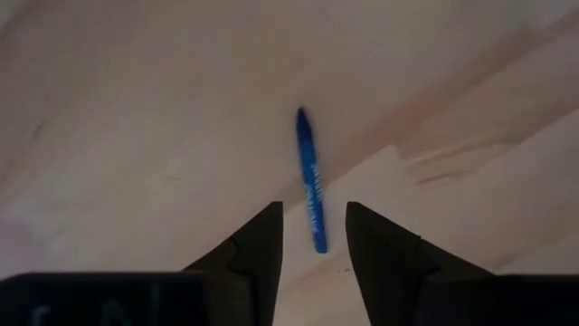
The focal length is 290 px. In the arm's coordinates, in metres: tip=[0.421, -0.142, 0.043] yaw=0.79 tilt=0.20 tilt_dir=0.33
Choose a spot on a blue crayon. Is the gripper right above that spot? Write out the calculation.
Blue crayon: at (309, 179)
Going straight down, the gripper lands at: (296, 166)
Error right in the image: about 0.006 m
Error up in the image: about -0.008 m
Image right, in the arm's axes = (cos(yaw), sin(yaw)) = (cos(0.79), sin(0.79)) = (0.704, 0.710)
Image up, in the arm's axes = (-sin(yaw), cos(yaw)) = (-0.710, 0.704)
Move = error right * image right + error up * image up = 0.006 * (0.704, 0.710) + (-0.008) * (-0.710, 0.704) = (0.010, -0.001) m
Target = tip + move = (0.421, -0.142) + (0.010, -0.001) = (0.431, -0.143) m
Length of the move = sqrt(0.010^2 + (-0.001)^2) = 0.010 m
Lined up (within 0.02 m)? 0.010 < 0.02, so yes
